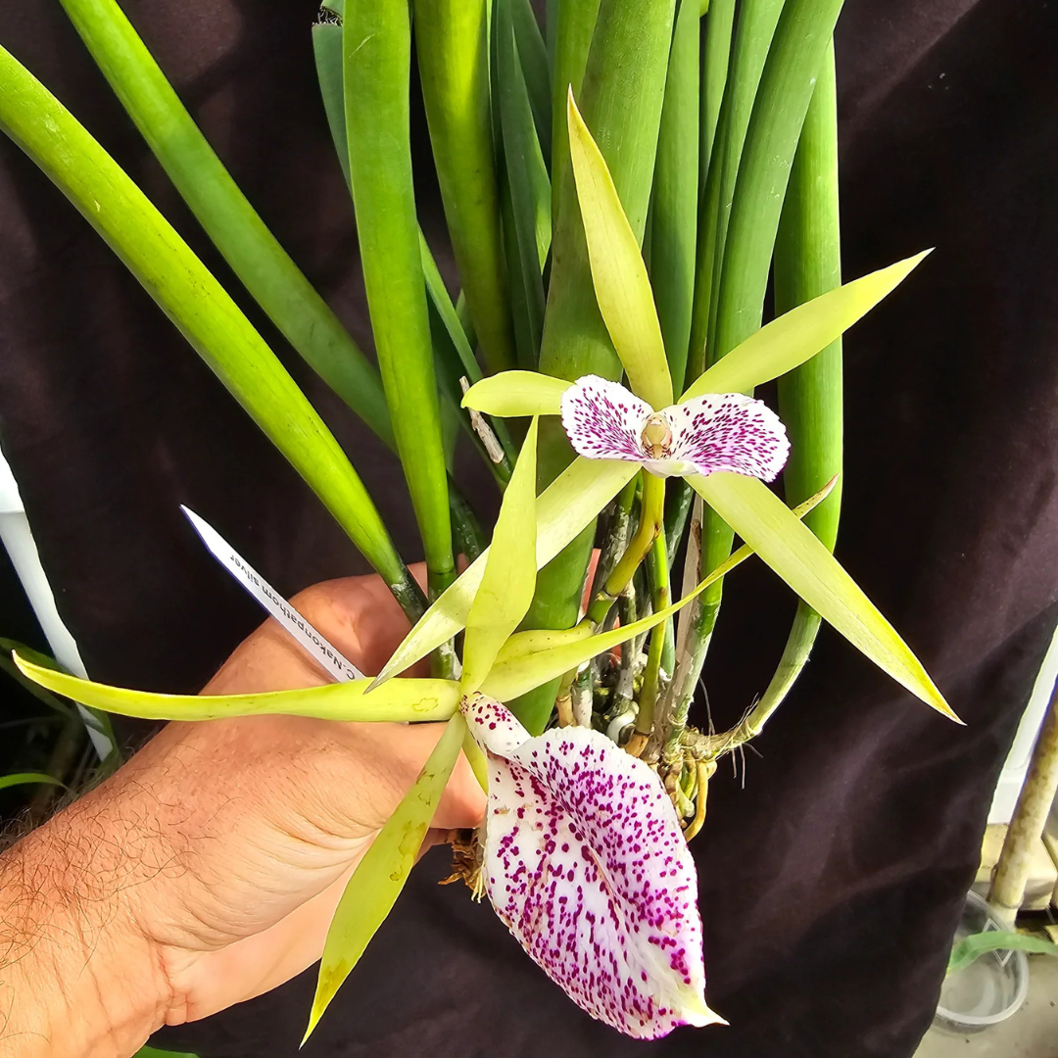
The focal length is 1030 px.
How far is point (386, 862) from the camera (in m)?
0.257
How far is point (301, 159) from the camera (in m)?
0.401
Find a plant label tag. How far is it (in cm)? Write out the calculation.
Location: (273, 601)
Endpoints: (180, 505), (349, 679)
Size in pixels = sqrt((349 - 180)**2 + (679 - 505)**2) = 243 px
Actual size ~ 7.1 cm
Distance from the camera = focal length * actual size / size in pixels = 1030 * 7.1 / 243 = 30.1 cm
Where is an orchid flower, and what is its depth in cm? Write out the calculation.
Location: (554, 771)
Endpoints: (15, 657), (719, 1019)
Size in pixels = sqrt((719 - 15)**2 + (1019 - 657)**2) = 792 px
Actual size ~ 18.4 cm
Distance from the camera = focal length * actual size / size in pixels = 1030 * 18.4 / 792 = 23.9 cm
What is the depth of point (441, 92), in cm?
25.5
